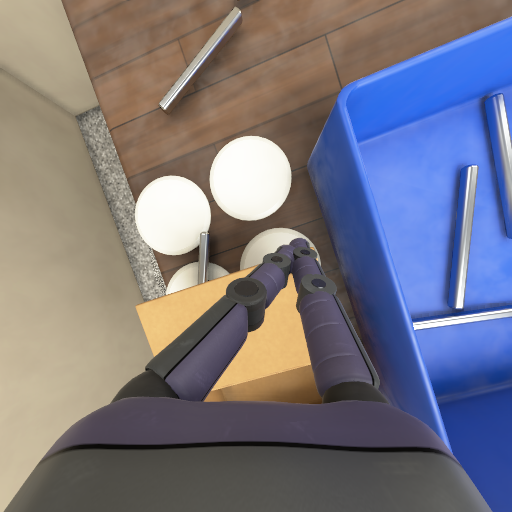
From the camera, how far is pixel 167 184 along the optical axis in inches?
12.31

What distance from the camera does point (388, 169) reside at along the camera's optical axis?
281 mm

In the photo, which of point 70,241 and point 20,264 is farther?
point 70,241

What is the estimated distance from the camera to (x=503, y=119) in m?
0.25

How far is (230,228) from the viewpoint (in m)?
0.32

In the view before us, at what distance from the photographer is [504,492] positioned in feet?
0.65

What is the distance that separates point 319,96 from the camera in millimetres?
291

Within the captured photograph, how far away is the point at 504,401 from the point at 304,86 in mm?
576

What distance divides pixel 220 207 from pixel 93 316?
88.3cm

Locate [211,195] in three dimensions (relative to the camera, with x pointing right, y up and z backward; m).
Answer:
(-0.078, 0.106, -0.315)

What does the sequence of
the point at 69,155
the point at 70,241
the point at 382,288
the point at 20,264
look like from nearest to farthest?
the point at 382,288, the point at 20,264, the point at 70,241, the point at 69,155

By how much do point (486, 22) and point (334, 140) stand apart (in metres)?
0.35

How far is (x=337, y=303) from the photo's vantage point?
0.08 metres

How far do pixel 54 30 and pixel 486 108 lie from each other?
138.4 centimetres

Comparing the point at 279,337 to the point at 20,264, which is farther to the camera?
the point at 20,264

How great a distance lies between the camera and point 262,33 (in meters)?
0.29

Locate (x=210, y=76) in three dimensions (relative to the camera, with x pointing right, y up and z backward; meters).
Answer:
(-0.076, 0.300, -0.302)

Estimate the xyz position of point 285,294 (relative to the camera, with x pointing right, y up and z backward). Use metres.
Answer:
(0.031, -0.041, -0.193)

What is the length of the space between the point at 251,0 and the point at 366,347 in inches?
23.26

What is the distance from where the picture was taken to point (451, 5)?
0.27 meters

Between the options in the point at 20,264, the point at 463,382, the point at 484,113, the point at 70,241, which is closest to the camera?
the point at 484,113

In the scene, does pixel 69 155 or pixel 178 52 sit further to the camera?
pixel 69 155

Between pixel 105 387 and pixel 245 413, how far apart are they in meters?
1.08
